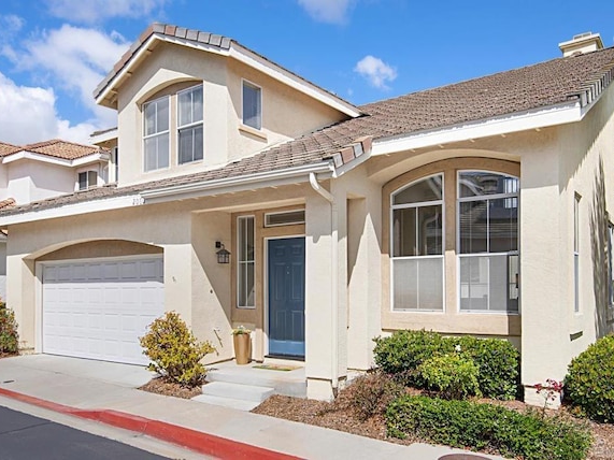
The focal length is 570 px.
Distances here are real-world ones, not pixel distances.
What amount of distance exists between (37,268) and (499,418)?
42.5ft

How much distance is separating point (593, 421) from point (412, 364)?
2572 mm

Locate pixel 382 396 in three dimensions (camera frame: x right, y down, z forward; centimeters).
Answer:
(105, 232, 792)

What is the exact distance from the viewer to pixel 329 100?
13648 mm

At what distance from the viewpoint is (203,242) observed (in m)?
11.2

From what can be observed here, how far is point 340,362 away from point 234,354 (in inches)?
122

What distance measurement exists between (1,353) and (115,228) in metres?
5.34

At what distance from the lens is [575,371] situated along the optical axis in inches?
312

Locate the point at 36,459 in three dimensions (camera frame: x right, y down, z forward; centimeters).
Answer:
(-322, 273, 667)

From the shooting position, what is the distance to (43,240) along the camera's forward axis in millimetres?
14394

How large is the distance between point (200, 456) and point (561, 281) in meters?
5.46

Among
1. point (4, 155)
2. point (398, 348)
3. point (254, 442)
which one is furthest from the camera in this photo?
point (4, 155)

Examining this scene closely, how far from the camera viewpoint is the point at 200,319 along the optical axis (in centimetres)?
1101

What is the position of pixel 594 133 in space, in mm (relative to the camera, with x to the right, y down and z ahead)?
(5550, -1862, 11078)

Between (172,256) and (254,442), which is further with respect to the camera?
(172,256)

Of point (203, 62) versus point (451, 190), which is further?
point (203, 62)

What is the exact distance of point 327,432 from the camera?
7.41m

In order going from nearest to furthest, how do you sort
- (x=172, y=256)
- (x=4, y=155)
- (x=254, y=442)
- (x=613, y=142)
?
1. (x=254, y=442)
2. (x=172, y=256)
3. (x=613, y=142)
4. (x=4, y=155)

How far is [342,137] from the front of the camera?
11.2 m

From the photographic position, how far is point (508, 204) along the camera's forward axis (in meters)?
9.30

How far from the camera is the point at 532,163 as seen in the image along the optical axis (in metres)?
8.36

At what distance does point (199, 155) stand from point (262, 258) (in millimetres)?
2672

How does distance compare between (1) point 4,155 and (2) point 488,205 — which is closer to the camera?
(2) point 488,205
